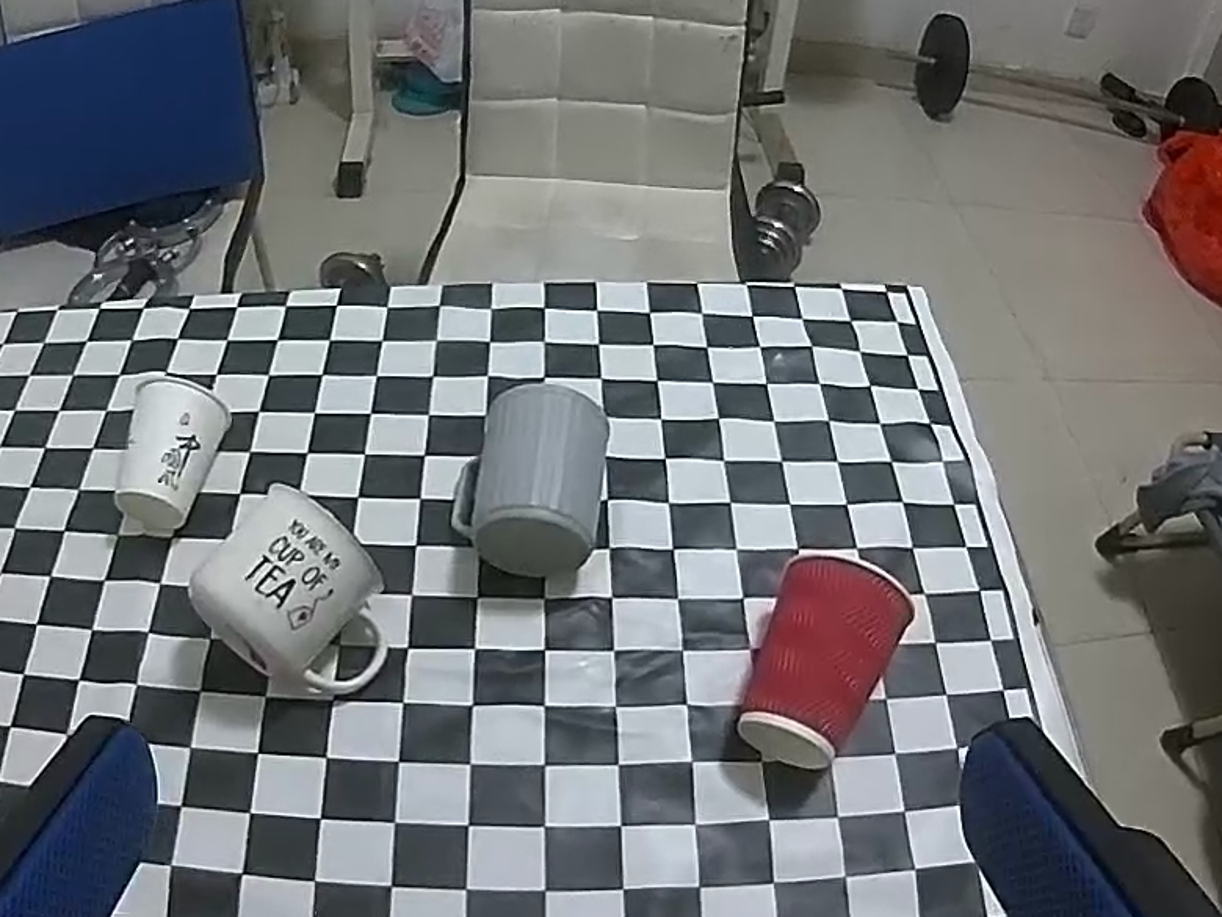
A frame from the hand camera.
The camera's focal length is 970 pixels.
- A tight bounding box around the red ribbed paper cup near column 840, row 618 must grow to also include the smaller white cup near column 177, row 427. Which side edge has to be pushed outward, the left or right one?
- left
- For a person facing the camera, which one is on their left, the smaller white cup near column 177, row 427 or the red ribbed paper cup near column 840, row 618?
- the red ribbed paper cup
